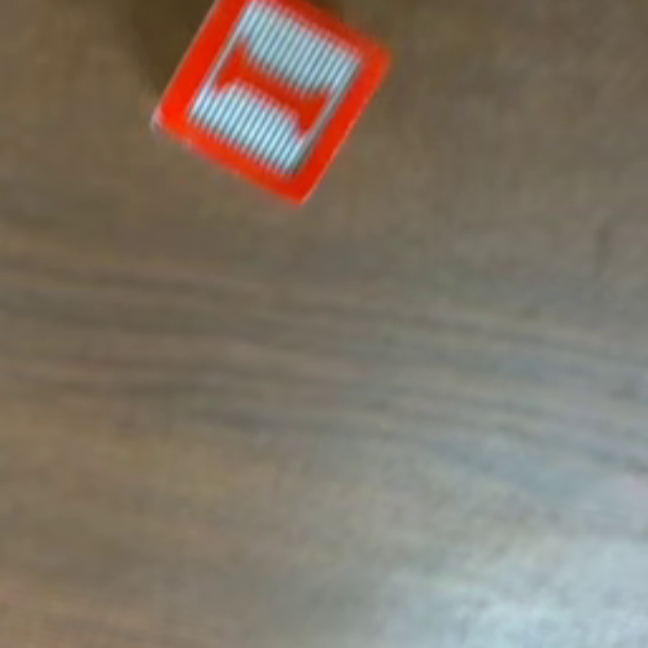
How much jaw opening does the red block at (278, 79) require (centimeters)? I'd say 3.1 cm.
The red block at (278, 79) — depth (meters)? The camera is 0.139 m from the red block at (278, 79).
